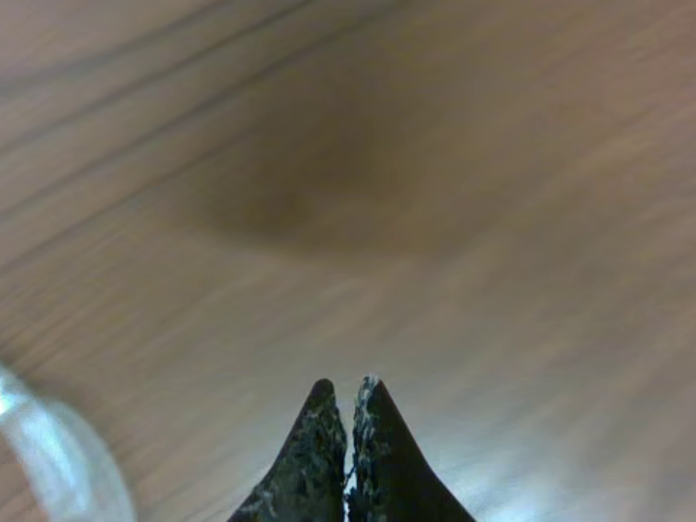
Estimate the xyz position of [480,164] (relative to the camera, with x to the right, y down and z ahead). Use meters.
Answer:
(0.044, -0.032, 0.155)

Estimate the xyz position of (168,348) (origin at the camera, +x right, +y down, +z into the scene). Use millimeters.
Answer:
(-62, 30, 162)

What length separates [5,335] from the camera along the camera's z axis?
6.48 inches

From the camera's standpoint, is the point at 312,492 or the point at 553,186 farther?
the point at 553,186

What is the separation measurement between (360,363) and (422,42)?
10.8 centimetres

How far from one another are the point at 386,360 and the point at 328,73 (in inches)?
3.85

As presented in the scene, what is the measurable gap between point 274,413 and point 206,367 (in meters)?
0.028

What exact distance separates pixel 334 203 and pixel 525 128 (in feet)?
0.221

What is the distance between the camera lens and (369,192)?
157 millimetres

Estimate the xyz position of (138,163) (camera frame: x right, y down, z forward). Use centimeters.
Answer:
(-7.2, -3.4, 16.0)

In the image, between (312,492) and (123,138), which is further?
(123,138)

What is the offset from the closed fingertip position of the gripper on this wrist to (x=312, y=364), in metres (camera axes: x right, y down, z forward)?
(-0.011, 0.001, 0.065)

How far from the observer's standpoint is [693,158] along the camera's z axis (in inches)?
5.98

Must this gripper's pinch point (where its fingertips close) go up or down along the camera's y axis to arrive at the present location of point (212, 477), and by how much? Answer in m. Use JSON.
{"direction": "down", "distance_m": 0.041}

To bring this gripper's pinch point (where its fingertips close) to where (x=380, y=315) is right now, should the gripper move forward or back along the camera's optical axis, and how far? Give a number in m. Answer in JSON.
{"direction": "forward", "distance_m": 0.064}

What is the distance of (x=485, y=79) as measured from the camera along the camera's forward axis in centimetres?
15.4

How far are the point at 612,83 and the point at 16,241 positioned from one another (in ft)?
0.686

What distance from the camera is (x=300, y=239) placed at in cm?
15.9

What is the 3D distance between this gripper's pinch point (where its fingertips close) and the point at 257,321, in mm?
73

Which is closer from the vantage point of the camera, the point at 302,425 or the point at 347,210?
the point at 302,425

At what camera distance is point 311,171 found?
0.157 metres

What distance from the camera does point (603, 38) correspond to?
0.497 feet

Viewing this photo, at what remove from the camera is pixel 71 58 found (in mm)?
159

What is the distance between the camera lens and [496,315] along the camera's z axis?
15.7 cm

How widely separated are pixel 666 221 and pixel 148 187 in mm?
172
